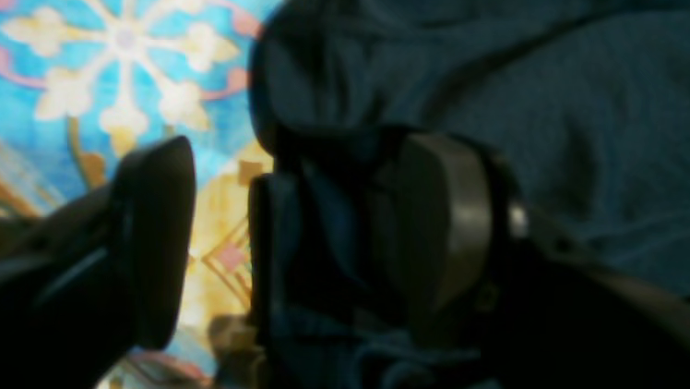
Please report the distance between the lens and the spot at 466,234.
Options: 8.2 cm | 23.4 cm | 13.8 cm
8.2 cm
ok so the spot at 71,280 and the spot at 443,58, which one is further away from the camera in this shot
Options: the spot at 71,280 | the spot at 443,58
the spot at 443,58
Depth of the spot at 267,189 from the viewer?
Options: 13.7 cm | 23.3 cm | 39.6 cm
13.7 cm
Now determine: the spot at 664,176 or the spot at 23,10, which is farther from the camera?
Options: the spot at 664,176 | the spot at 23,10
the spot at 664,176
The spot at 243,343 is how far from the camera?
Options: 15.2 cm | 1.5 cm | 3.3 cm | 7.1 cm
15.2 cm
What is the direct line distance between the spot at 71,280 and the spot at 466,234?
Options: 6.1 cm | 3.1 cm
6.1 cm
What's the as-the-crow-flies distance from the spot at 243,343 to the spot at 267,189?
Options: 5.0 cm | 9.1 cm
5.0 cm
